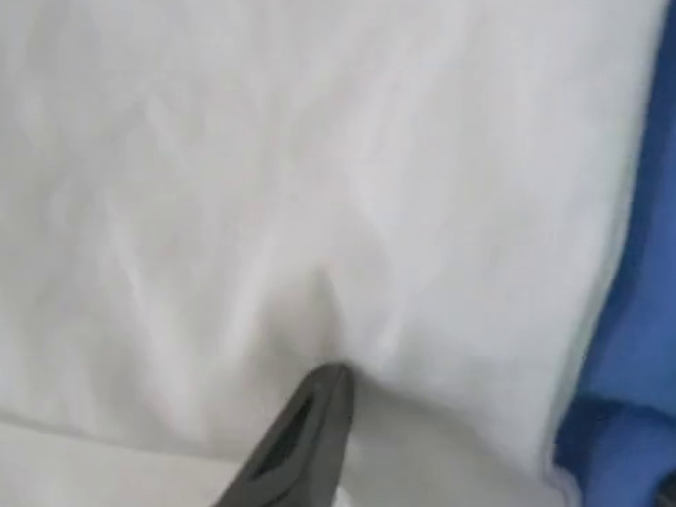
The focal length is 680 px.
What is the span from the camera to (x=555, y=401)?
0.083m

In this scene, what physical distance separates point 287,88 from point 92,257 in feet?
0.183

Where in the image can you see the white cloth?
(87, 81)

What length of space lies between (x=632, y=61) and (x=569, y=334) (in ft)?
0.111

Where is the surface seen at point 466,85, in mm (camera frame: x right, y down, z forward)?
(17, -23, 93)

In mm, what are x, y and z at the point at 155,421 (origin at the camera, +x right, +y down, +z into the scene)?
(-33, 31, 132)

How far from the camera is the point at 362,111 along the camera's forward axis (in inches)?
4.12

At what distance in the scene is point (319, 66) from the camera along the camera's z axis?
11.0cm

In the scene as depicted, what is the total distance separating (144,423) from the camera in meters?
0.134

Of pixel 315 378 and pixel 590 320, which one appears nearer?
pixel 590 320

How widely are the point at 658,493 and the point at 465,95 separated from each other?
58 millimetres

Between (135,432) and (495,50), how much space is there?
0.096 meters

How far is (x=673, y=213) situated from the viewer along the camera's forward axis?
0.252 feet

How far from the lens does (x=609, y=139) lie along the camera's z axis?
0.258ft

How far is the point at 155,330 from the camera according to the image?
13.2 cm

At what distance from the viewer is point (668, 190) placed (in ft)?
0.254

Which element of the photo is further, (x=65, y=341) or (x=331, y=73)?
(x=65, y=341)

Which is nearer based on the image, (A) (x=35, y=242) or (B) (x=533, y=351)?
(B) (x=533, y=351)
